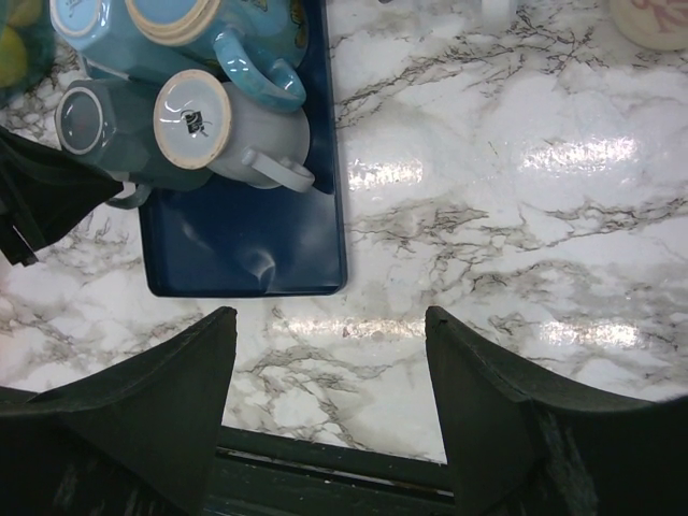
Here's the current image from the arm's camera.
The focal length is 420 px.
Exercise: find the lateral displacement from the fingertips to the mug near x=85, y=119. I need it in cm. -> 18.2 to the left
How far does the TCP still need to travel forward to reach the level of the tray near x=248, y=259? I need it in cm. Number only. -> 17.4
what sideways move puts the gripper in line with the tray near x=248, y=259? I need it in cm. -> 8.4 to the left
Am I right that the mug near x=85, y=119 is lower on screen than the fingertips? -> no
